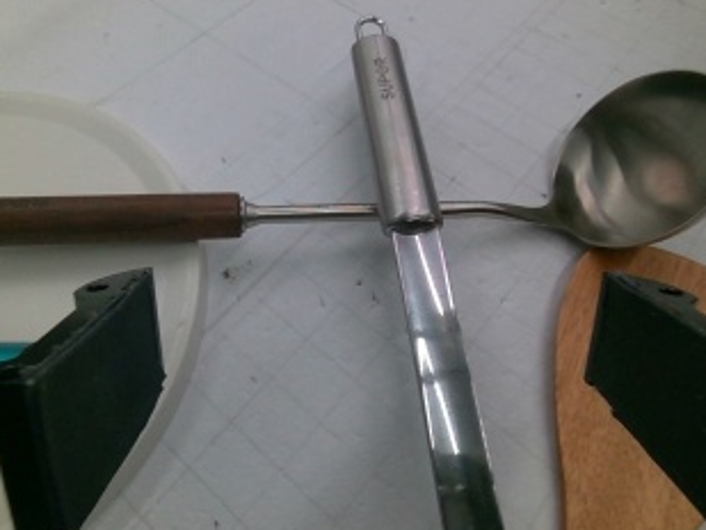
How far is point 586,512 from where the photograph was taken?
15.7 cm

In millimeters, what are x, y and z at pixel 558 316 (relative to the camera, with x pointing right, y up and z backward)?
(79, -20, -195)

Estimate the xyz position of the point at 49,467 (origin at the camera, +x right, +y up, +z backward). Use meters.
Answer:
(-0.039, -0.026, -0.061)

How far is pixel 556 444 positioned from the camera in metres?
0.172

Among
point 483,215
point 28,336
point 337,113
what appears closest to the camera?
point 28,336

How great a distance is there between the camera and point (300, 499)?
0.521 feet

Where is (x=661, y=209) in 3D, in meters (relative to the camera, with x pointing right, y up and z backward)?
(0.111, 0.020, -0.185)

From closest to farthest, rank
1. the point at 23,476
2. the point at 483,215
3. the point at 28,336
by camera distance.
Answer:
the point at 23,476, the point at 28,336, the point at 483,215

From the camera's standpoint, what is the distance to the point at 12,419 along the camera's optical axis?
2.30 inches

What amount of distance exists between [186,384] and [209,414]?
0.014 metres

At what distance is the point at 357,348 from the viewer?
0.184 meters

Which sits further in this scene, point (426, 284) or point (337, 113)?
point (337, 113)

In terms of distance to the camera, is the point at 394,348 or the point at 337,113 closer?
the point at 394,348

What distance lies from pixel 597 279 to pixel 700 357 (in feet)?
0.414

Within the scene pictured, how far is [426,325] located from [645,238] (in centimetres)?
8.7

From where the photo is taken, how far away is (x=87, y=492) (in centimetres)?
6.9

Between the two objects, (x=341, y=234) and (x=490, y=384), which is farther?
(x=341, y=234)

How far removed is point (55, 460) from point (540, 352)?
0.166 m

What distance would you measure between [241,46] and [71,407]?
23.6cm

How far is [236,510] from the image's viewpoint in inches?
6.14

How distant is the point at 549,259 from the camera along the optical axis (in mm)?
207

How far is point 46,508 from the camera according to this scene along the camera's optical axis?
0.061 metres

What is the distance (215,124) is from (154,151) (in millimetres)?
36
